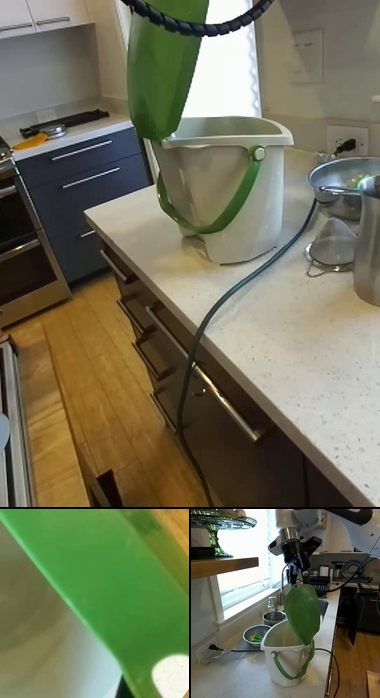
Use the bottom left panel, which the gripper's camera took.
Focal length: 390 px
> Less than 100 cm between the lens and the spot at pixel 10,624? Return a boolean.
true
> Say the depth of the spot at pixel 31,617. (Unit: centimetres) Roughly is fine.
About 56 cm.
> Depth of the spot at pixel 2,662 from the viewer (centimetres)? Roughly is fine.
50 cm or so.
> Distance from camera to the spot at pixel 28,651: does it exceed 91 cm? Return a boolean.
false
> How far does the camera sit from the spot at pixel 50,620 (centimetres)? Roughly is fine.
It's 57 cm away.
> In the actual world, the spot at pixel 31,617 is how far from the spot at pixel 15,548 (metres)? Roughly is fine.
Straight line: 0.10 m.
